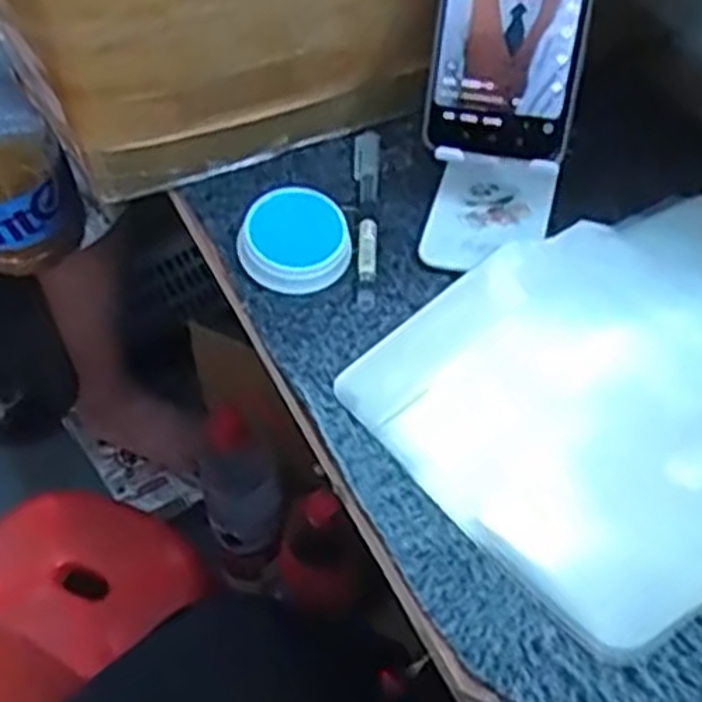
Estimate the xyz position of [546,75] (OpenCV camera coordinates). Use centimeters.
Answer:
(10.1, -14.3, 48.3)

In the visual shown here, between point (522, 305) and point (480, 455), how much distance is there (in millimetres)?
84

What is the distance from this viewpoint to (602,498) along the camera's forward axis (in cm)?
42.4

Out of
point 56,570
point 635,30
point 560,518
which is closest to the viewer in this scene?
point 560,518

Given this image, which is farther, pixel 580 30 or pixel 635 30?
pixel 635 30

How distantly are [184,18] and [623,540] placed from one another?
34.0 centimetres

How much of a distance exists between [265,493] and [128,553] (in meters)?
0.169

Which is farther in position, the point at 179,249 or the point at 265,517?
the point at 179,249

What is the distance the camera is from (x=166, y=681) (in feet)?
1.795

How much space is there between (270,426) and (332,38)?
49.6 cm

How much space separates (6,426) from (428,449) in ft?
3.130

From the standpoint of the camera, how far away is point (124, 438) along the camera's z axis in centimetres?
116.5

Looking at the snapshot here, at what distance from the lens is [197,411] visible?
1.160m

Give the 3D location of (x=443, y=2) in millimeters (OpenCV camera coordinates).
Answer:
(48, -182, 481)

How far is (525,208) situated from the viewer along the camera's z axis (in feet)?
1.779

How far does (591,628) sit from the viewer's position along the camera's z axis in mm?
393

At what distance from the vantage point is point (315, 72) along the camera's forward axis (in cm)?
54.0

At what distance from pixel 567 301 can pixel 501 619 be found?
163mm

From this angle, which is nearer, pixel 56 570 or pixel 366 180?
pixel 366 180

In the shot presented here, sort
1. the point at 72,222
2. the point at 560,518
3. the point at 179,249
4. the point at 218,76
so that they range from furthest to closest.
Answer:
the point at 179,249 > the point at 72,222 > the point at 218,76 > the point at 560,518

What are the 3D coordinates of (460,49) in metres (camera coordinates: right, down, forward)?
(0.058, -0.160, 0.491)

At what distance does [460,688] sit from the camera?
0.389 metres

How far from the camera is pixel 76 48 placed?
482mm
